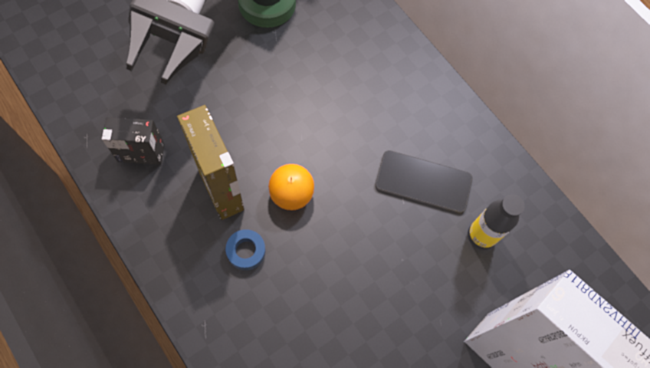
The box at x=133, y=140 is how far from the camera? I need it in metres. That's 0.895 m.
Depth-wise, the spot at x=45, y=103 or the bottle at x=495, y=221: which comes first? Should be the bottle at x=495, y=221.
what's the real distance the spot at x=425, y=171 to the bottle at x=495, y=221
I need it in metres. About 0.172 m, straight-line.
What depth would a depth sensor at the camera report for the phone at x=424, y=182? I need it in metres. Looks like 0.977 m.
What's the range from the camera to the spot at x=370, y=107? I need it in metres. The camera is 1.031 m from the spot at x=370, y=107.
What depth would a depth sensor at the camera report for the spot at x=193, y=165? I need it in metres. Roughly 0.978 m from the viewpoint.
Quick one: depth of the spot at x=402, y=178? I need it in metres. Somewhere near 0.978 m.
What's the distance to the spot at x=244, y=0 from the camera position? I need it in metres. Roughly 1.055 m.
